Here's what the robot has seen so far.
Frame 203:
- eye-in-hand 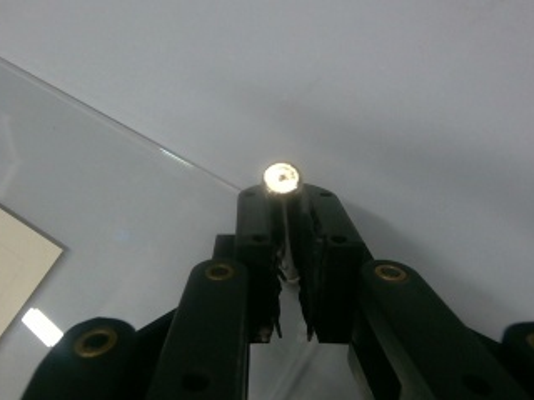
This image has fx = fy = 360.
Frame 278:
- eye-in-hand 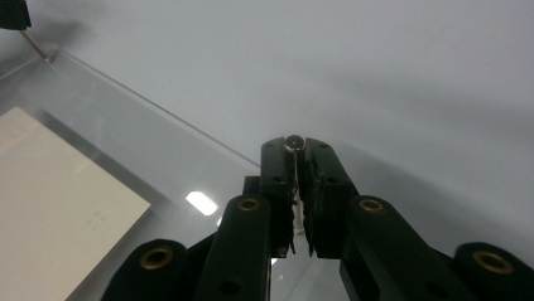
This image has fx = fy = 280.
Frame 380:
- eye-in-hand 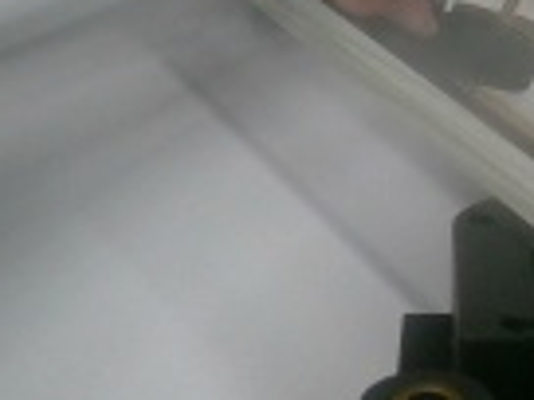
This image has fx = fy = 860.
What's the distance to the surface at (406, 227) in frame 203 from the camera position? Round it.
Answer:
12 cm from the camera.
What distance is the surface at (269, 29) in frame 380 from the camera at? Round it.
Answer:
Somewhere near 34 cm.
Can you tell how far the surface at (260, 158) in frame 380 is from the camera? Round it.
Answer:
Approximately 29 cm.
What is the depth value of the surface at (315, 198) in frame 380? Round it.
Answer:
It's roughly 27 cm from the lens.
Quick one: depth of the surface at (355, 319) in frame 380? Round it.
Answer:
About 24 cm.
